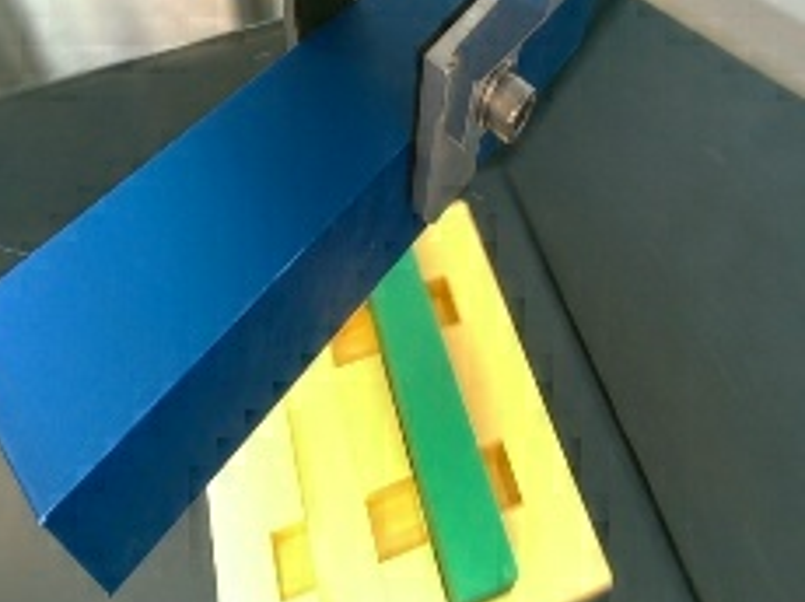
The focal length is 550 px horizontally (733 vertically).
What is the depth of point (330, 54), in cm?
15.4
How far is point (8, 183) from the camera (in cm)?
41.6
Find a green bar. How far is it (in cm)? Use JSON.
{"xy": [477, 565], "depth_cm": 30.4}
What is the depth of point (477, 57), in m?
0.121
